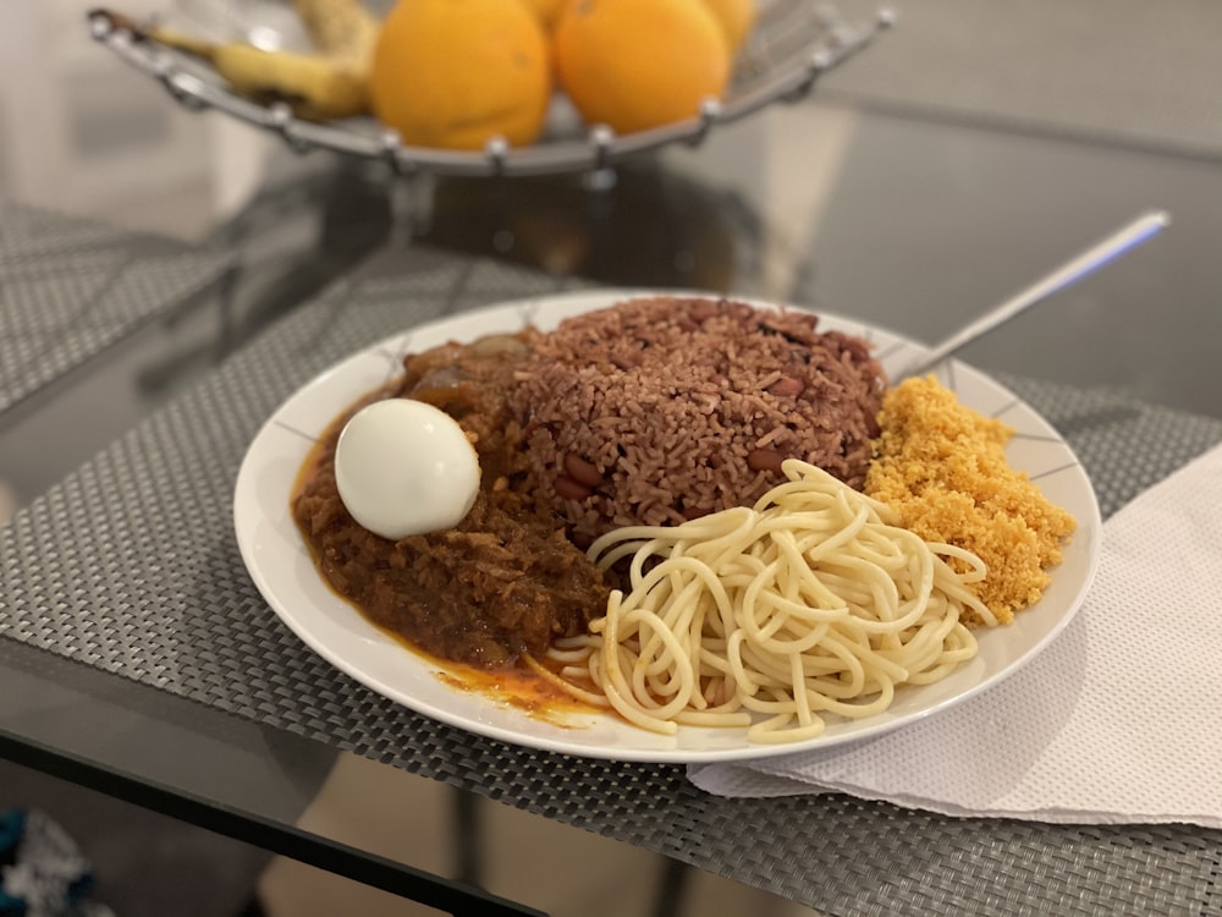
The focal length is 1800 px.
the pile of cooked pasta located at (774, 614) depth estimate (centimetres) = 56
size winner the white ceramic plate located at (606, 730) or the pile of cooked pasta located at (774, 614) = white ceramic plate
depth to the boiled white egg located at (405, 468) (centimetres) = 56
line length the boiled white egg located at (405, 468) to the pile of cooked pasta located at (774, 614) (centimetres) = 12
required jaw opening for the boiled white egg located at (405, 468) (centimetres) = 4
